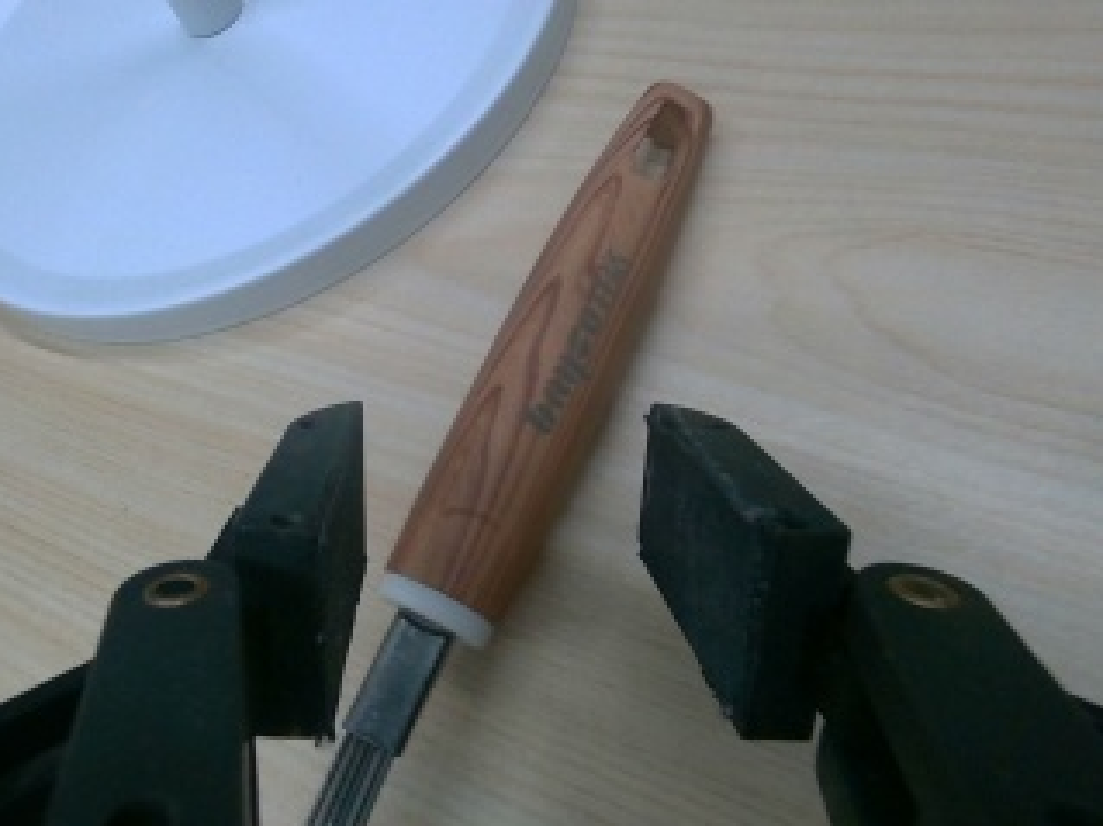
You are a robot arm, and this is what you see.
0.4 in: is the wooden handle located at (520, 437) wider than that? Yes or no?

yes

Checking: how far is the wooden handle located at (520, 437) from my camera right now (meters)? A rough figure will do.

0.13 m

